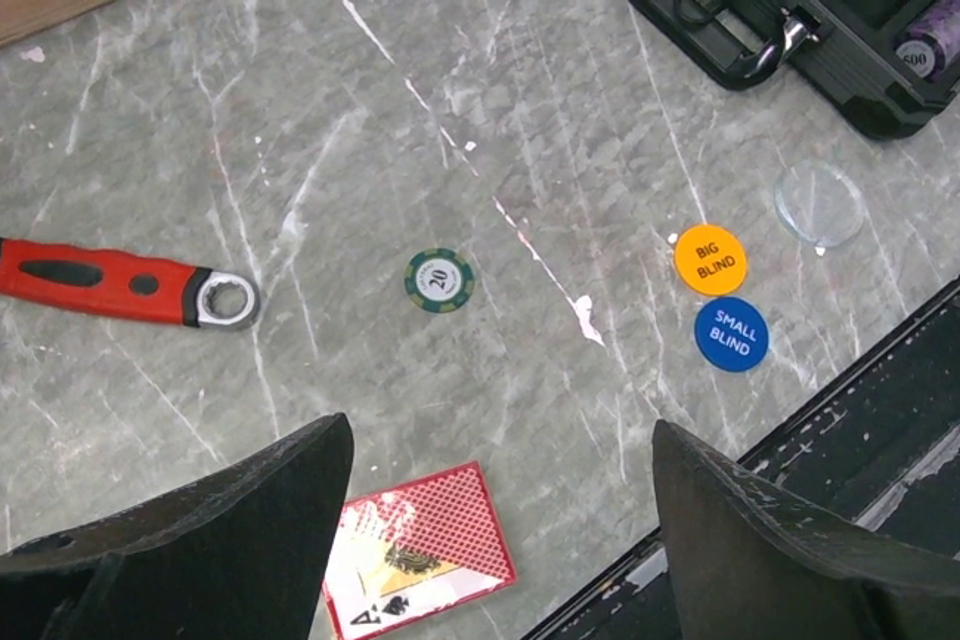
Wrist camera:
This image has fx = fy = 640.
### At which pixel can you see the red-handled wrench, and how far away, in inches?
<108, 281>, 12.9 in

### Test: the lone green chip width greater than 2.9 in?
nope

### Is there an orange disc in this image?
yep

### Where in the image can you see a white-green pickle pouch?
white-green pickle pouch not found

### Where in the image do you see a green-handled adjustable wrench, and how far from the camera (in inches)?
not in view

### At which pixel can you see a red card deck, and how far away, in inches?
<418, 568>, 12.3 in

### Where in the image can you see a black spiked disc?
no black spiked disc visible

